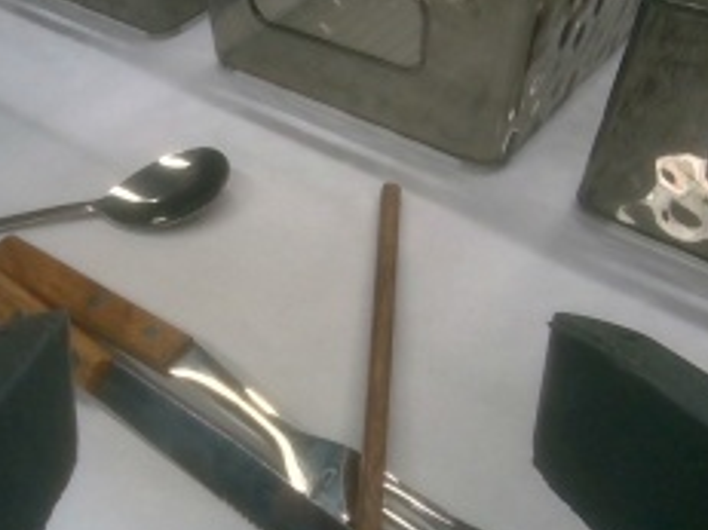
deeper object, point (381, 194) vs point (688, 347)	point (381, 194)
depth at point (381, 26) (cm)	25
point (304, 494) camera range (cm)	17
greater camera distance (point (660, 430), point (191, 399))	point (191, 399)
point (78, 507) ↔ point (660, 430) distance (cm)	15
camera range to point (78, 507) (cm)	17
